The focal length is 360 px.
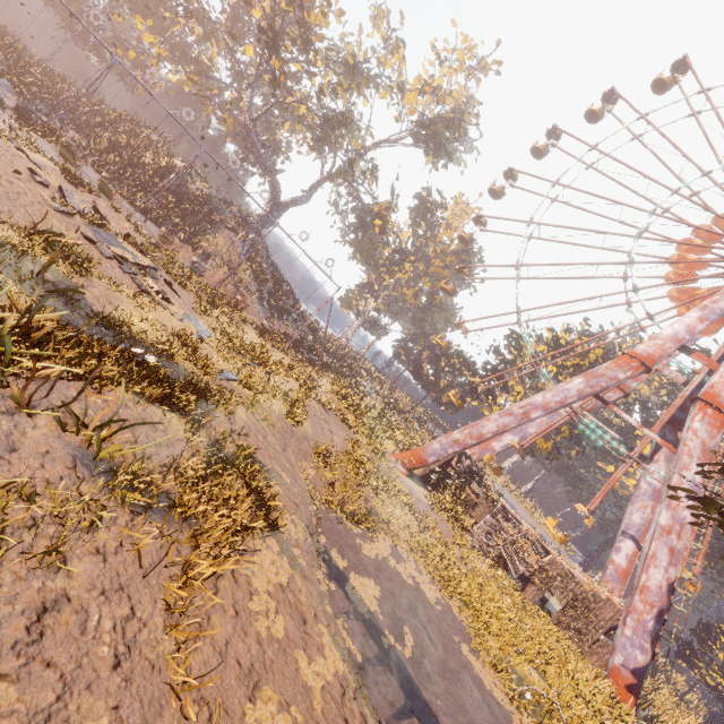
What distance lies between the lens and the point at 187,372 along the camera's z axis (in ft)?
33.4

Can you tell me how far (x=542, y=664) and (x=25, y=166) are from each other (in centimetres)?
2776

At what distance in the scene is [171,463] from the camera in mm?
6168

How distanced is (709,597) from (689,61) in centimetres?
8239

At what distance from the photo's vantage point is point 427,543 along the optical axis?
15820 millimetres

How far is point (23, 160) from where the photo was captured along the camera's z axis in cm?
1454

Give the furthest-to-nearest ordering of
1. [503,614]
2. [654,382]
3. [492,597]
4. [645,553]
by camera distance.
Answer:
[654,382]
[645,553]
[492,597]
[503,614]

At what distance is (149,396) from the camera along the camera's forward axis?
7527 millimetres

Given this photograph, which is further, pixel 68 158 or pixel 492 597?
pixel 68 158

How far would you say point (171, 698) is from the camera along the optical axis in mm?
3748

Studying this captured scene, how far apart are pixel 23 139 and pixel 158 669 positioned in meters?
22.9

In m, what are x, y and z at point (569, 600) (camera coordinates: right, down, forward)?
(11.94, 13.70, 20.83)

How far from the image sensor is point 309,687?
5.19 m

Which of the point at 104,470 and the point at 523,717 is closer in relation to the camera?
the point at 104,470

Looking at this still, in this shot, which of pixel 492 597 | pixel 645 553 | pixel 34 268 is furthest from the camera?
pixel 645 553

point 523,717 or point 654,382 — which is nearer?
point 523,717

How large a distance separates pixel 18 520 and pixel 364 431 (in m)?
20.4

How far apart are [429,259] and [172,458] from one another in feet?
176

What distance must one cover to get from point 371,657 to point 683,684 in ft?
178

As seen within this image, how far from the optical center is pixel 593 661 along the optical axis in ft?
64.2

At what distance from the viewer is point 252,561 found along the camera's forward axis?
627cm

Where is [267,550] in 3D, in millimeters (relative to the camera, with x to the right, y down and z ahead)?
(-1766, 3522, 6770)

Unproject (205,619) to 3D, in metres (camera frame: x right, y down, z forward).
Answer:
(-2.05, 3.37, 4.74)
